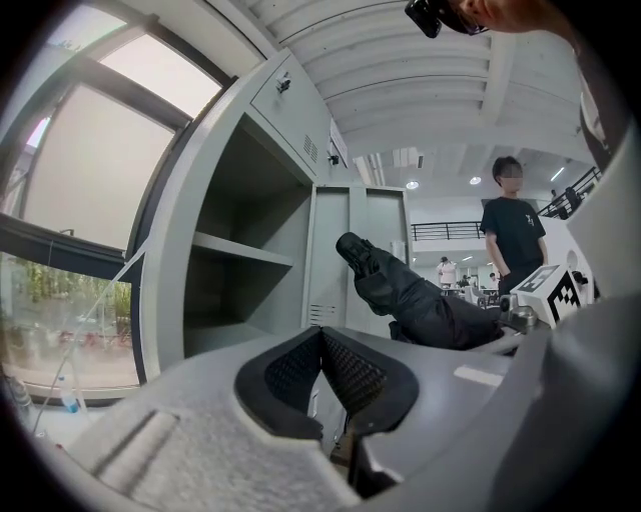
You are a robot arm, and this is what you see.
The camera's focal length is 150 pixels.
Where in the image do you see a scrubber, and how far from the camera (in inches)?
I'd need a view that shows the scrubber, and this one doesn't.
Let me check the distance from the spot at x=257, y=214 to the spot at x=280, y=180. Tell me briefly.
Looks like 6.9 inches.
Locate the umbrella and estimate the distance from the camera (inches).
x=422, y=299, 5.8 inches
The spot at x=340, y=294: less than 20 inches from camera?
yep
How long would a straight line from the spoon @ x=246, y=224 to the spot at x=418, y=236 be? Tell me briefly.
I can't see the spoon here.
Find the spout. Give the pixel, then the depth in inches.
I can't spot any spout.
